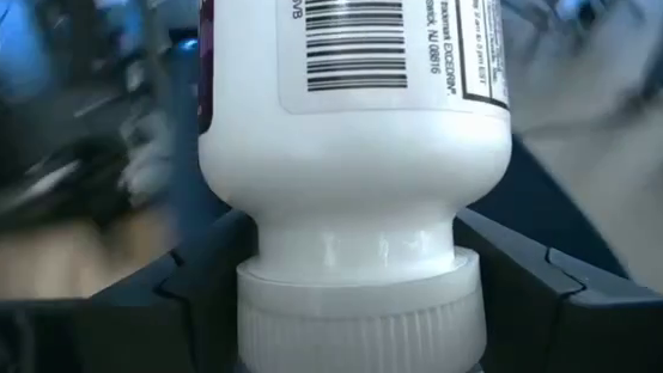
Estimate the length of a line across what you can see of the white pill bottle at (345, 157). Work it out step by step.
Physical size ≈ 5.9 cm
Opposite edges: (200, 157), (509, 157)
Apparent size = 509 - 200 = 309 px
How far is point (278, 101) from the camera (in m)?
0.07
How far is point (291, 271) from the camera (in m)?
0.07
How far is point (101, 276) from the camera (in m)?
0.48
